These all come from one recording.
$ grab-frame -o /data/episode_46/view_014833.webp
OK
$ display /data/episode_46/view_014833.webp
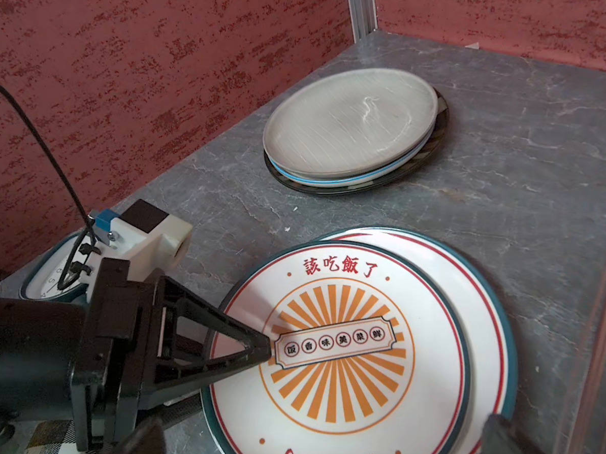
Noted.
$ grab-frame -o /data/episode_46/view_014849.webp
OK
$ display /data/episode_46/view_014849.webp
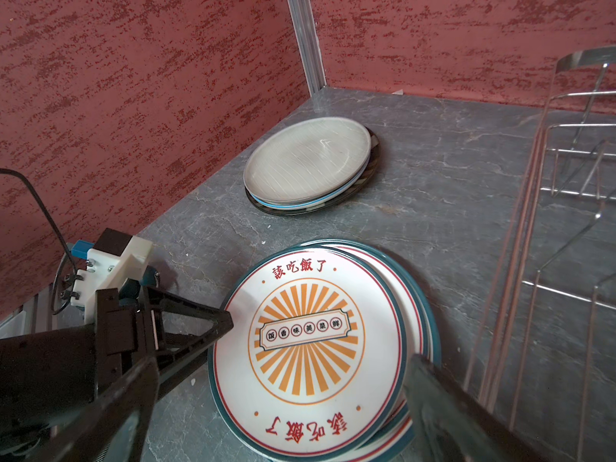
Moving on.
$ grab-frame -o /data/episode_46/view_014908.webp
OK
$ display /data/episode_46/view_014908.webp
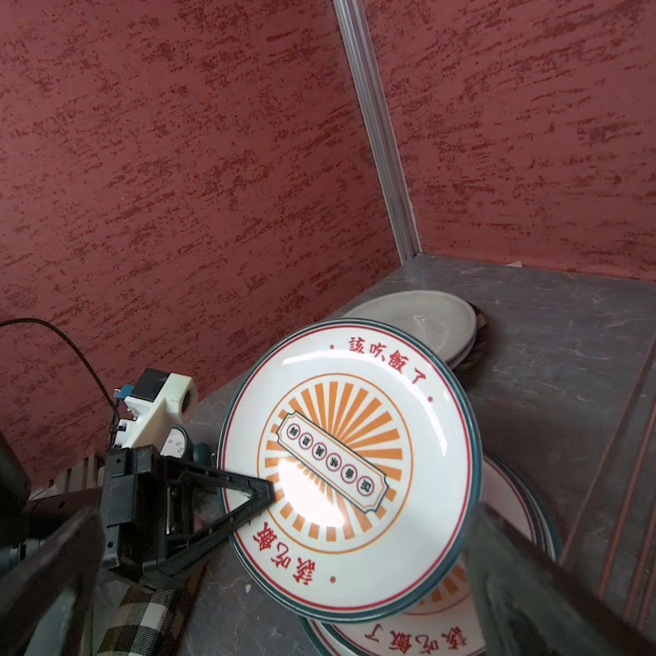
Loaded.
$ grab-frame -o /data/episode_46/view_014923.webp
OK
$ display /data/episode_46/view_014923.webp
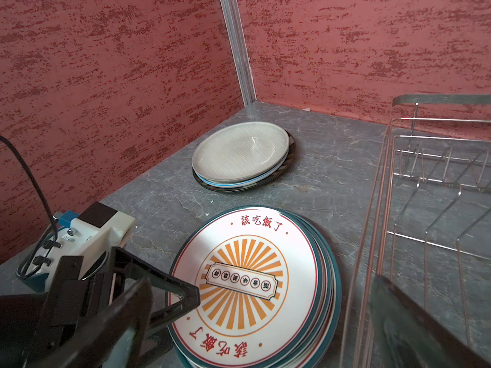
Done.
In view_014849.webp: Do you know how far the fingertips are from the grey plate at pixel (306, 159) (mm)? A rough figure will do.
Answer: About 374 millimetres from the grey plate at pixel (306, 159).
